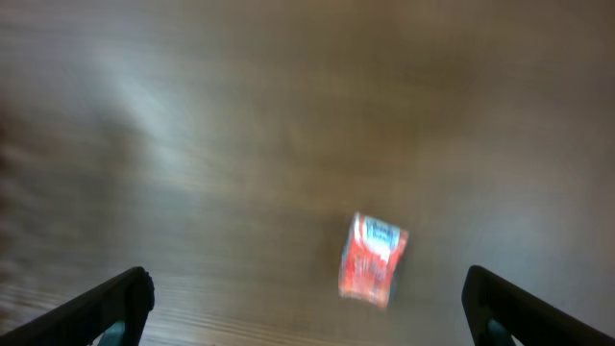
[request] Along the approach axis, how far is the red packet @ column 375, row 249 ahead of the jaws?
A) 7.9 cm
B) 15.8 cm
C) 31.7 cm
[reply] B
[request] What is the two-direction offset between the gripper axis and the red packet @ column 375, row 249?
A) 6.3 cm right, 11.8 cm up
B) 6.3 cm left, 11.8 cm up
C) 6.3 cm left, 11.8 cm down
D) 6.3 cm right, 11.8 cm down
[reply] D
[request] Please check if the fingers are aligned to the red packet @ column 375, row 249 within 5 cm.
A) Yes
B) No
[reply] B
